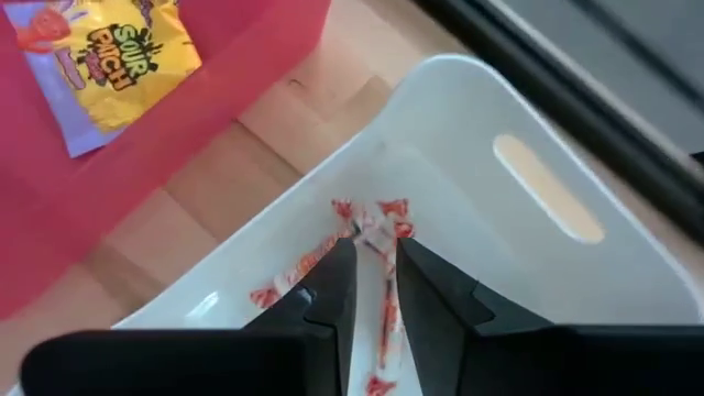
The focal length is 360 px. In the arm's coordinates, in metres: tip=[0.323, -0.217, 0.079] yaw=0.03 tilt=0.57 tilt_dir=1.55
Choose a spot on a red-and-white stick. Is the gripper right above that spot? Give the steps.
Red-and-white stick: at (385, 314)
Where the gripper would land: (366, 263)
Gap right in the picture ~ 0.010 m
Gap up in the picture ~ -0.024 m
Picture right, in the arm's axes = (cos(yaw), sin(yaw)) = (cos(0.03), sin(0.03)) = (1.000, 0.030)
Picture up, in the arm's axes = (-sin(yaw), cos(yaw)) = (-0.030, 1.000)
Move = gap right * picture right + gap up * picture up = 0.010 * (1.000, 0.030) + (-0.024) * (-0.030, 1.000) = (0.011, -0.024) m
New position = tip + move = (0.323, -0.217) + (0.011, -0.024) = (0.334, -0.241) m
Distance to move = sqrt(0.011**2 + (-0.024)**2) = 0.026 m
Lined up (within 0.02 m)? 0.026 >= 0.02, so no
